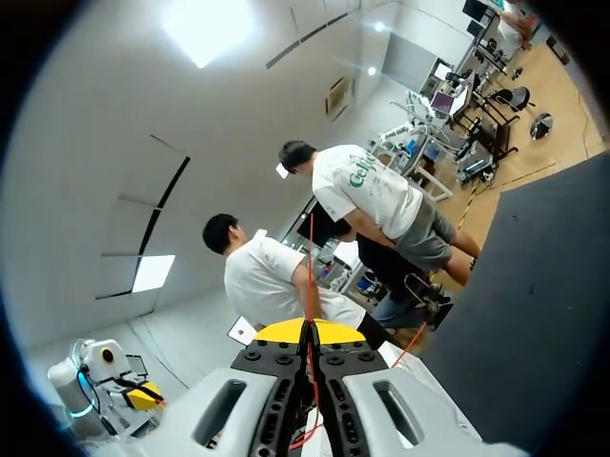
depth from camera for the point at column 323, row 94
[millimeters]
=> 2843 mm
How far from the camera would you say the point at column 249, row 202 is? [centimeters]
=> 330.2 cm
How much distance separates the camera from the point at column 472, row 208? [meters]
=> 1.634 m
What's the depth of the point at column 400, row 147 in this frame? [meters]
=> 2.653 m
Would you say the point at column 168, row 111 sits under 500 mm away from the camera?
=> no
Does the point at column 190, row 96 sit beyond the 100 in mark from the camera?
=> no
